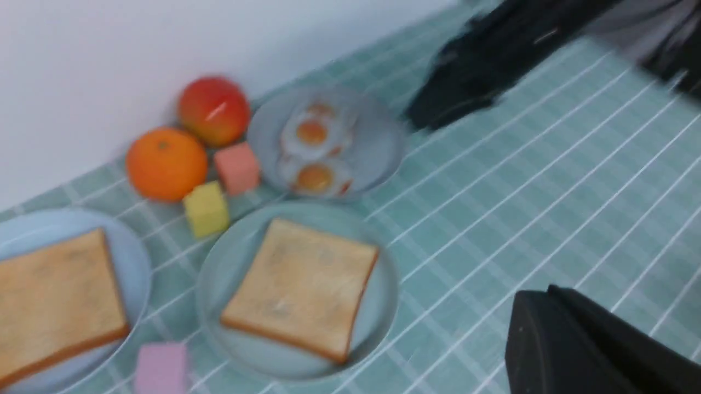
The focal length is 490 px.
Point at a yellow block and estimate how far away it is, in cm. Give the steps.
Position in the image: (205, 203)
Endpoints: (198, 186), (214, 233)
Size in the image = √((214 − 198)² + (233 − 186)²) = 50 px
Physical size ≈ 5.0 cm
Distance = focal length × physical size / size in the image = 490 × 5.0 / 50 = 49.0 cm
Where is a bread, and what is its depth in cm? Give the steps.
Position in the image: (293, 305)
Endpoints: (247, 272), (359, 305)
Size in the image = √((359 − 247)² + (305 − 272)²) = 117 px
Physical size ≈ 10.9 cm
Distance = focal length × physical size / size in the image = 490 × 10.9 / 117 = 45.6 cm
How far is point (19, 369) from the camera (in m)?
0.39
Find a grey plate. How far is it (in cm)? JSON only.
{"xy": [269, 359], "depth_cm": 43.0}
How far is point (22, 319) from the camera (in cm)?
41.1
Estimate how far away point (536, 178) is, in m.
0.60
